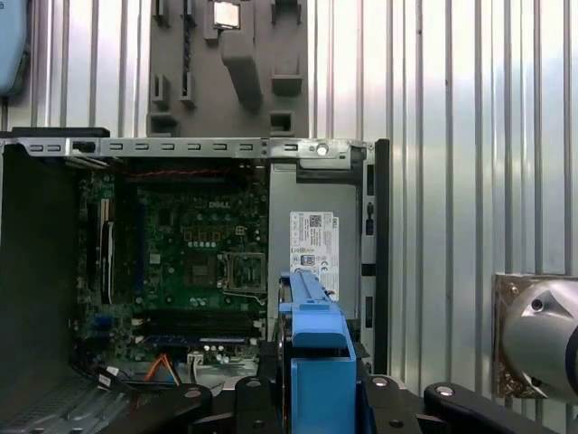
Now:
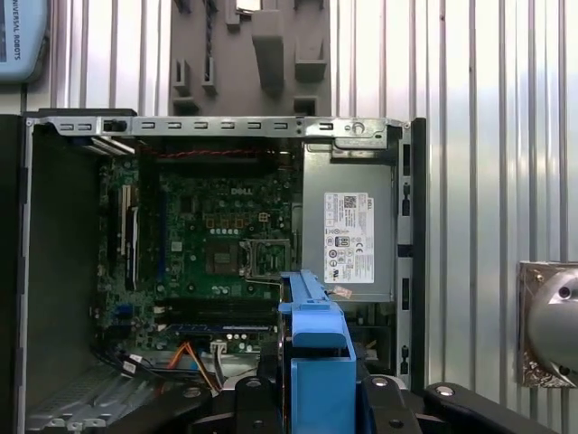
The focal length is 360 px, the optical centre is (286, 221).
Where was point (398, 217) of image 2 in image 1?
[362, 236]
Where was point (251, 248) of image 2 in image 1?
[228, 260]
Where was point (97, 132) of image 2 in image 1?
[66, 153]
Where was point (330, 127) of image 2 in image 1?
[295, 148]
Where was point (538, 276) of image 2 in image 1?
[513, 288]
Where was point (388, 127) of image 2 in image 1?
[352, 147]
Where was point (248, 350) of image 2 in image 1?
[225, 361]
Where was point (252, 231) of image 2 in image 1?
[229, 243]
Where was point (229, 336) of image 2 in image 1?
[207, 348]
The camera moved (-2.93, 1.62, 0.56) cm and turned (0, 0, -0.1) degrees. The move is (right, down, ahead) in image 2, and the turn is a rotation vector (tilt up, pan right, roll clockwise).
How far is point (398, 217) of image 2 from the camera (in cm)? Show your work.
In image 1: (362, 236)
Lens distortion: small
Without the rotation = (362, 236) rotated by (0, 0, 0.1) degrees = (362, 236)
Disparity in x = 362 − 398 = -36 px
Pixels from centre = 362 − 286 = 76 px
Depth = (focal length × move right − pixels from centre × move ahead) / disparity = (360 × (-2.93) − 76 × 0.56) / (-36) = (-1054.8 − 42.56) / (-36) = -1097.36 / (-36) = 30.5 cm
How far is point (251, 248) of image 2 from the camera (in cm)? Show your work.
In image 1: (228, 260)
Lens distortion: small
Without the rotation = (228, 260) rotated by (0, 0, 0.1) degrees = (228, 260)
Disparity in x = 228 − 251 = -23 px
Pixels from centre = 228 − 286 = -58 px
Depth = (focal length × move right − pixels from centre × move ahead) / disparity = (360 × (-2.93) − (-58) × 0.56) / (-23) = (-1054.8 − (-32.48)) / (-23) = -1022.32 / (-23) = 44.4 cm
